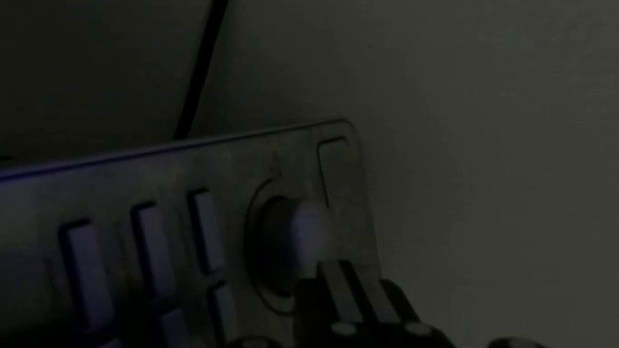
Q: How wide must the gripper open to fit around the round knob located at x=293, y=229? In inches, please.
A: 1.0 inches
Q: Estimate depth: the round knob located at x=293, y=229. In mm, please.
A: 196 millimeters
